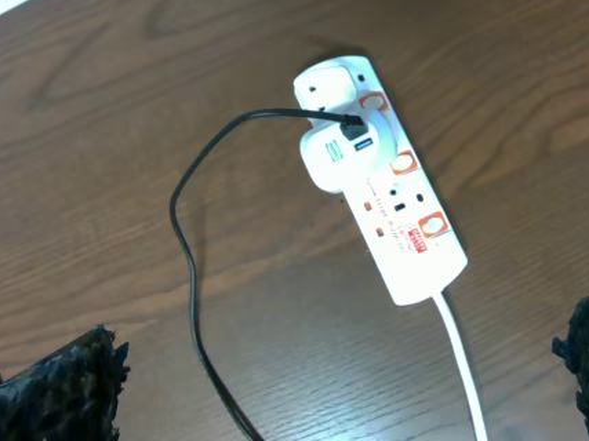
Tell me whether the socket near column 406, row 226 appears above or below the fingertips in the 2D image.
above
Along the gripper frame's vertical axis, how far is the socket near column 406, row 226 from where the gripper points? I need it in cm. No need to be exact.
down 10 centimeters
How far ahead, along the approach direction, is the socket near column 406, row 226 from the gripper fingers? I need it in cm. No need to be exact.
23 centimeters
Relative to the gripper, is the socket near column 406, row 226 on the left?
no
